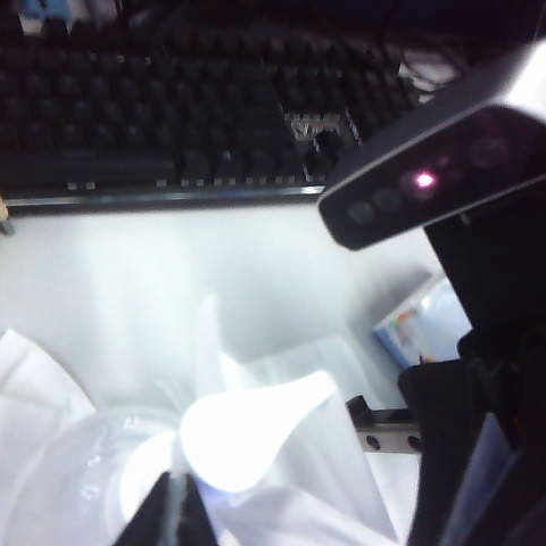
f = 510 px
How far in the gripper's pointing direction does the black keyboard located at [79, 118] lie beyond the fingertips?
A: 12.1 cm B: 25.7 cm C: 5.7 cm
B
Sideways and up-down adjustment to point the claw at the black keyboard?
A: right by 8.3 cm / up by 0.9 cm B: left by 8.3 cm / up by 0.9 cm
B
